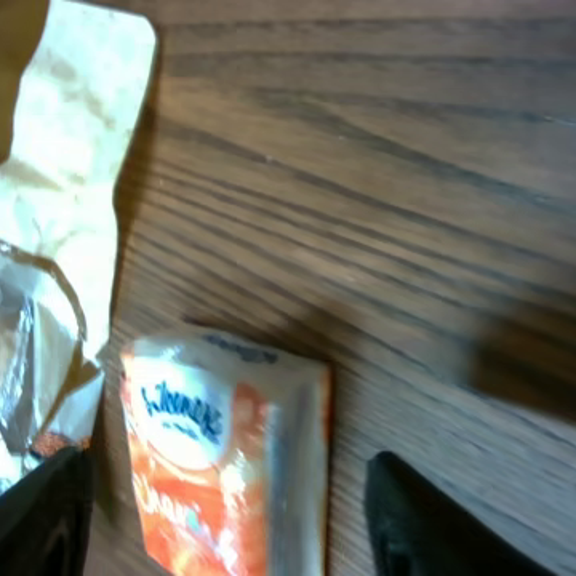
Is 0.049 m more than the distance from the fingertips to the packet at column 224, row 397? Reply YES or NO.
YES
